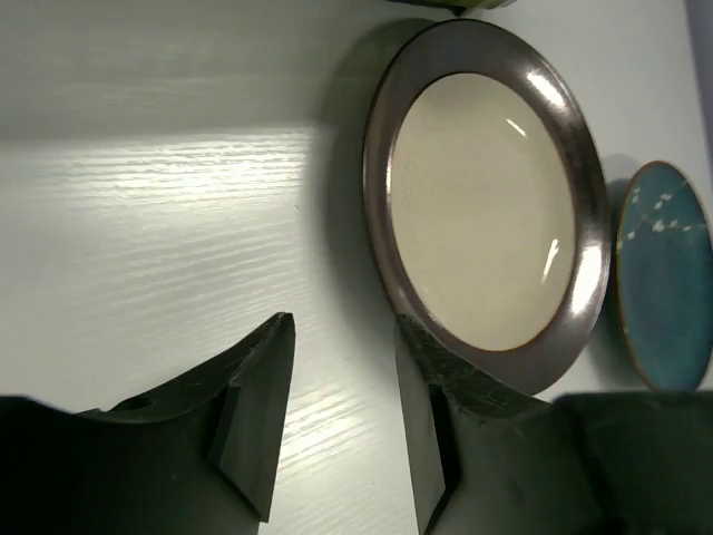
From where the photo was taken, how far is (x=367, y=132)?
20.7cm

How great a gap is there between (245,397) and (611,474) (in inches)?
2.91

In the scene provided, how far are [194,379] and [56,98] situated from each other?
13.6 cm

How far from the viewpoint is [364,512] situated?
0.22m

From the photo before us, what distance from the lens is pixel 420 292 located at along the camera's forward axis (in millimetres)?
242

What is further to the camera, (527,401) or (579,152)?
(579,152)

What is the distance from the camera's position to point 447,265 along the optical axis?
0.26 metres

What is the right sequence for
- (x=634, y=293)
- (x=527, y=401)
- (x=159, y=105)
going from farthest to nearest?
(x=634, y=293) → (x=159, y=105) → (x=527, y=401)

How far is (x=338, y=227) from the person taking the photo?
22.3cm

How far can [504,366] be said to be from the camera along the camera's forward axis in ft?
0.86

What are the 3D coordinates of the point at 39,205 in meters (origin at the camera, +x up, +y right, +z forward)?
(0.024, -0.114, 0.154)

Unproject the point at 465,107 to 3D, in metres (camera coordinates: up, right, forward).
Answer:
(0.103, 0.065, 0.269)

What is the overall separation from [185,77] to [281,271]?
0.307 feet

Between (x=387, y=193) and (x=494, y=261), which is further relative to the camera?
(x=494, y=261)

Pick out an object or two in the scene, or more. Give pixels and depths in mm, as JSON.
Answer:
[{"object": "brown-rimmed plate", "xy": [490, 201], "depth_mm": 286}]

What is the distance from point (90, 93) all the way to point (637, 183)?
1.293 ft

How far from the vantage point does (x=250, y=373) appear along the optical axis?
0.310 ft

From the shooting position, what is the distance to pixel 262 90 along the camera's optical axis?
0.675ft
